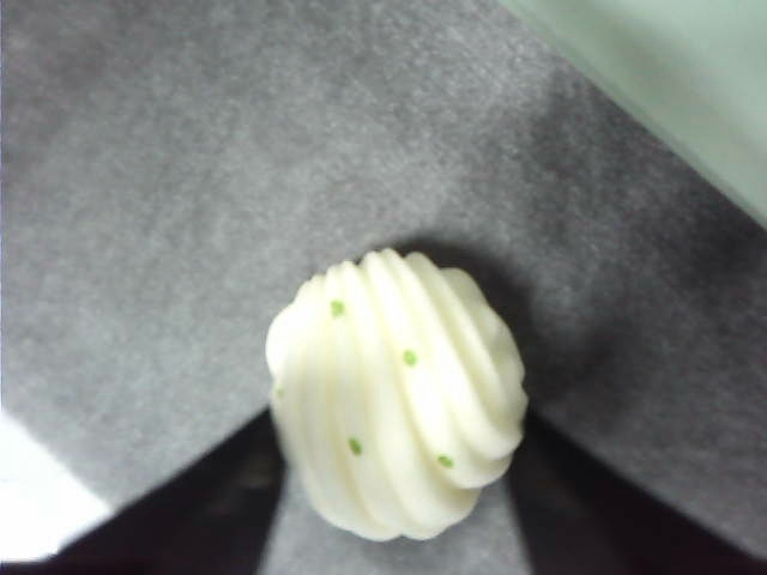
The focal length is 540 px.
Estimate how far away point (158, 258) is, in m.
0.129
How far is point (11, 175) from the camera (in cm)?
13.2
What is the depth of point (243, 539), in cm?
9.3
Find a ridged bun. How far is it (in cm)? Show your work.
Position in the image: (396, 358)
Opposite edges: (350, 262), (447, 527)
Size in pixels = √((447 - 350)² + (527 - 262)²) = 282 px
Actual size ≈ 5.1 cm
Distance = focal length · actual size / size in pixels = 540 · 5.1 / 282 = 9.8 cm
